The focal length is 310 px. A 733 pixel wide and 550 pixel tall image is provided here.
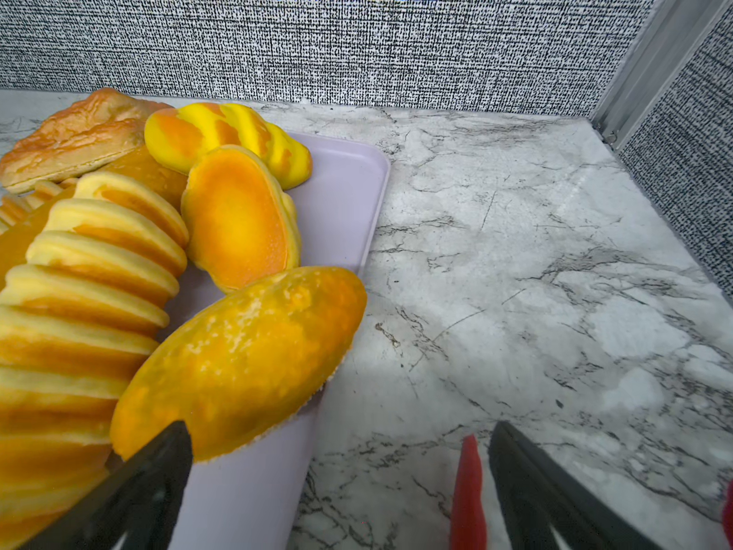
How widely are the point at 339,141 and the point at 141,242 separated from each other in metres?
0.209

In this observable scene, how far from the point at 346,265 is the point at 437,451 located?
0.386 feet

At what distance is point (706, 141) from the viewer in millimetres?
312

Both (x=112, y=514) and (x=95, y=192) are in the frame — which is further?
(x=95, y=192)

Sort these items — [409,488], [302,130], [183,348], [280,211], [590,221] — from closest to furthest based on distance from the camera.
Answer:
[183,348] < [409,488] < [280,211] < [590,221] < [302,130]

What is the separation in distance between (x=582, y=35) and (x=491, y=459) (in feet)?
1.327

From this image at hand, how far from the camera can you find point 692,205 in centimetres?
31.9

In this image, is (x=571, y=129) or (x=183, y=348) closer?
(x=183, y=348)

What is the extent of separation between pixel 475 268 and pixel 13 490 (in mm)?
244

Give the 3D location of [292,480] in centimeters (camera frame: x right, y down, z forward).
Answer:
(-3.5, 8.9, 14.3)

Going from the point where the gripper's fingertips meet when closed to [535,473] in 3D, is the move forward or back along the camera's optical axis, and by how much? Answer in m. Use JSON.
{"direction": "back", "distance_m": 0.017}

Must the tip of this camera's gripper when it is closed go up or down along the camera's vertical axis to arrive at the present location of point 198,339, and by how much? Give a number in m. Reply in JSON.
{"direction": "up", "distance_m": 0.023}

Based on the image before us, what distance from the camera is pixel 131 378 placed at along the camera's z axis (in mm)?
127

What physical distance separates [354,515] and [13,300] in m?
0.159

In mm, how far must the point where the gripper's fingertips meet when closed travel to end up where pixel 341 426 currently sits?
68

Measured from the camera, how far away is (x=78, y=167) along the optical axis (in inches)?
7.89

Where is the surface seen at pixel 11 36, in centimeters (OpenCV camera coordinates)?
(-44.3, -27.8, 34.1)

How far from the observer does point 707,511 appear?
15.3 centimetres

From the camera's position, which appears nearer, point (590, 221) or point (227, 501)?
point (227, 501)

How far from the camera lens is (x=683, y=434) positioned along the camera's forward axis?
0.563ft

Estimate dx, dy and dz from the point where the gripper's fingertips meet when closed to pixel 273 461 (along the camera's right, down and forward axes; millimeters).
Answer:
(-38, 35, 50)

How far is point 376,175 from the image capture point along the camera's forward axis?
28.2 cm

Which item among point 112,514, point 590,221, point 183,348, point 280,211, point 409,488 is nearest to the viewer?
point 112,514

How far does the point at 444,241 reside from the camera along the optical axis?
241 millimetres

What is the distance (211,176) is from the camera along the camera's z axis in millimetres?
172

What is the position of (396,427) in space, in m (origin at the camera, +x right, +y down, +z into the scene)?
(0.015, 0.073, 0.161)

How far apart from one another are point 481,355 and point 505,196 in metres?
0.150
